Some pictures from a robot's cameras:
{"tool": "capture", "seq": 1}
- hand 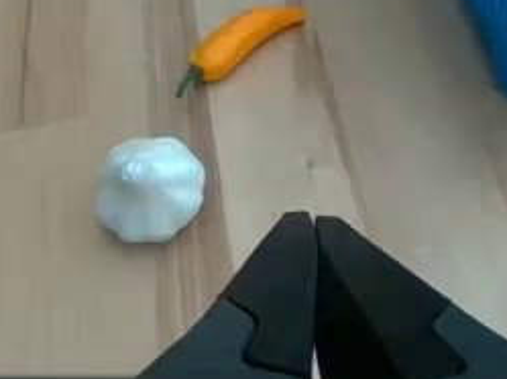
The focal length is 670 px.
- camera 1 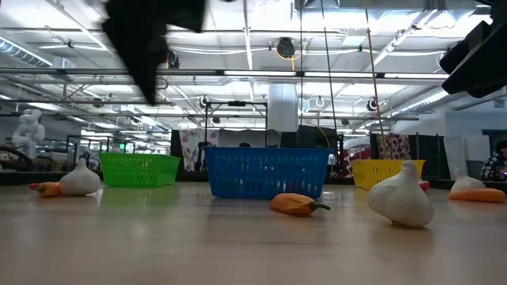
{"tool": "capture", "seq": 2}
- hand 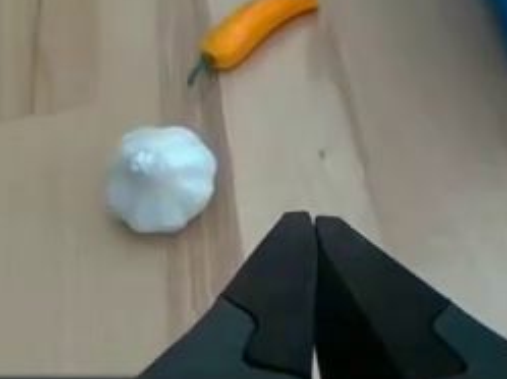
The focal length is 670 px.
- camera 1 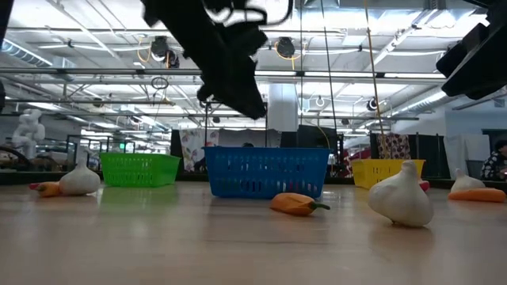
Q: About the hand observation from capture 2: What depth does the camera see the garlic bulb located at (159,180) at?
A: Maybe 20.5 cm.
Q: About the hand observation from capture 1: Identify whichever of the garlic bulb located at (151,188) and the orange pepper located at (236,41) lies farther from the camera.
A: The orange pepper.
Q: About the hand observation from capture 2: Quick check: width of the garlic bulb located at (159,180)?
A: 3.5 cm, roughly.
